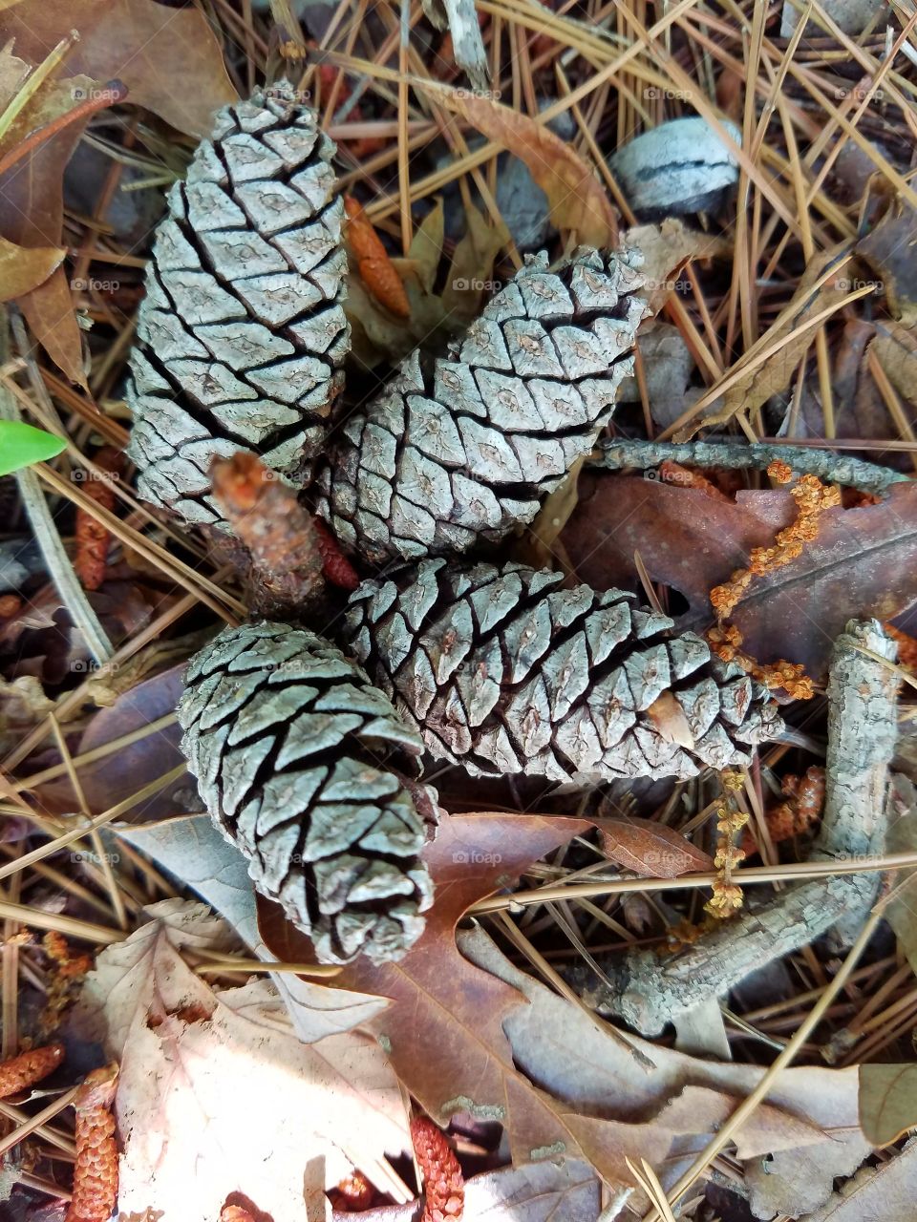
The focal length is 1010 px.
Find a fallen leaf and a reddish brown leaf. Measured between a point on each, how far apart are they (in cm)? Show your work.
Fallen leaf: pixel (553, 1054), depth ≈ 18.2 cm
Reddish brown leaf: pixel (465, 998), depth ≈ 17.6 cm
Gap in the image plane ≈ 2.0 cm
Depth gap = 18.2 - 17.6 = 0.6 cm
Straight-line distance = √(gap in the image plane² + depth gap²) = √(2.0² + 0.6²) = 2.1 cm
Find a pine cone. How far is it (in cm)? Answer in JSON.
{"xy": [550, 677], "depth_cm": 15.4}
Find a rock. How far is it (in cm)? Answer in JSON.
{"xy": [676, 168], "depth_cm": 18.6}
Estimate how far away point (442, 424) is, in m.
0.158
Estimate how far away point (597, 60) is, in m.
0.189
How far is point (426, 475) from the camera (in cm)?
15.9
